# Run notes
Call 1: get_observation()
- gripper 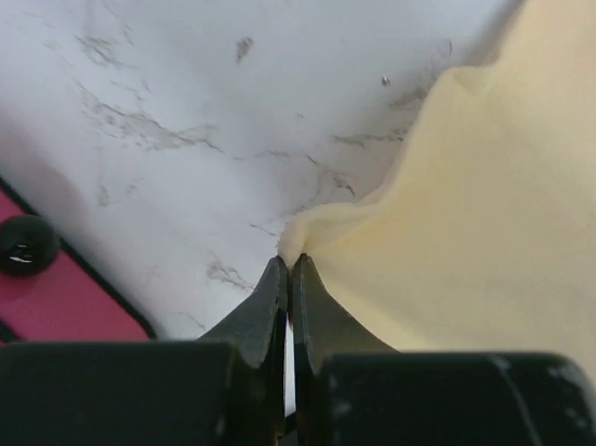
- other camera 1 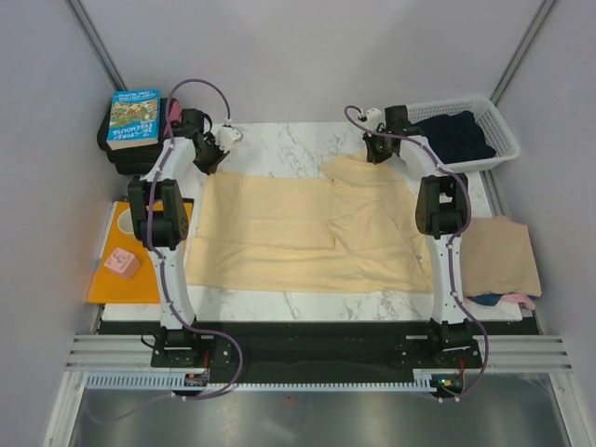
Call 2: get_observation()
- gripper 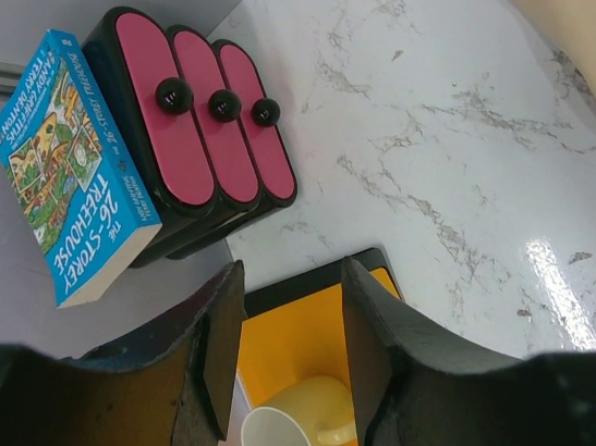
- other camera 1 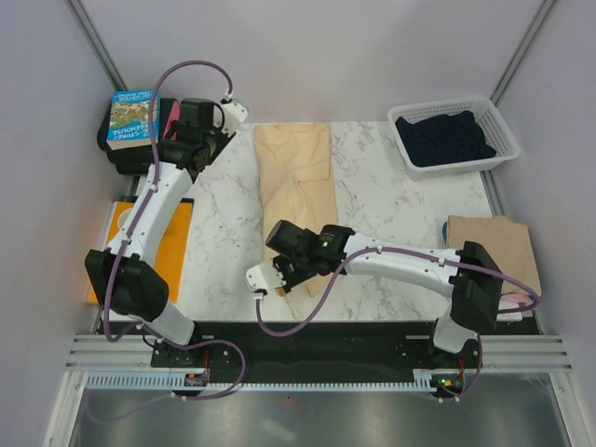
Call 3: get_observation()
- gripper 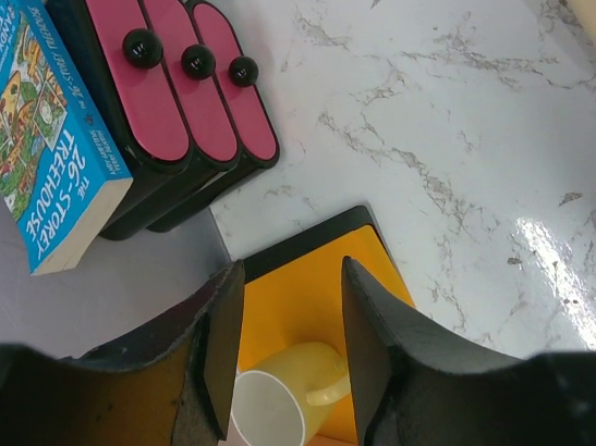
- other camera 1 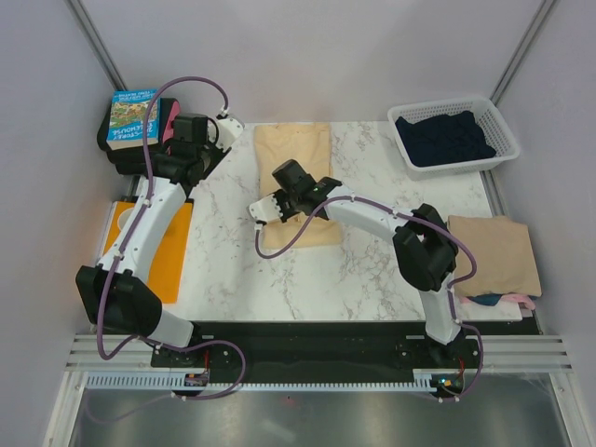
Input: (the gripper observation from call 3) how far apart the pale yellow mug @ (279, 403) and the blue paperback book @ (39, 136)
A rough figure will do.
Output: About 313 millimeters.
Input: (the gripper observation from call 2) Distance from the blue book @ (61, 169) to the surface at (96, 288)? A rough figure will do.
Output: About 104 millimeters.
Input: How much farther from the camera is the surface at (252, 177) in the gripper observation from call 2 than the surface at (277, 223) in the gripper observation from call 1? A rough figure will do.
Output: 200 millimeters.
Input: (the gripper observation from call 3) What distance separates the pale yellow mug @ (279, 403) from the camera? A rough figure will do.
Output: About 411 millimeters.
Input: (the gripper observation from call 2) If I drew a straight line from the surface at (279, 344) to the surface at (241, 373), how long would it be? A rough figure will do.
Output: About 71 millimeters.
